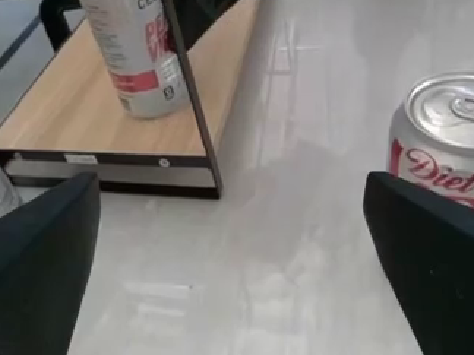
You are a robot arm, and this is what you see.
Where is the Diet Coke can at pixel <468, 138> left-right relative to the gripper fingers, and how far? About 11.1 cm to the right, I think.
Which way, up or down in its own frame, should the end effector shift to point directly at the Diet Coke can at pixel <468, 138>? You'd move down.
